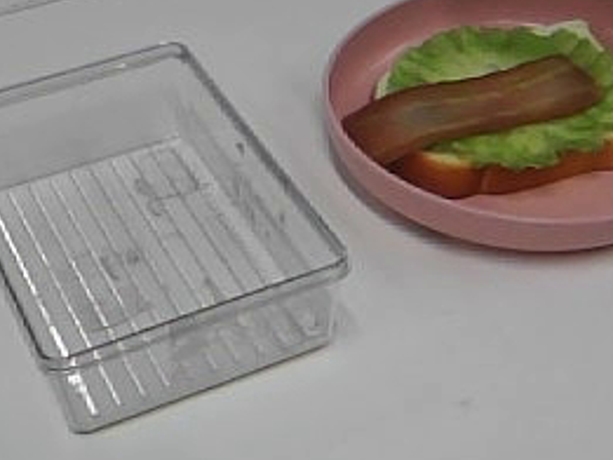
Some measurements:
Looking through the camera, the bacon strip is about 56.1cm away.
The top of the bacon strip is 3.8cm above the work surface.
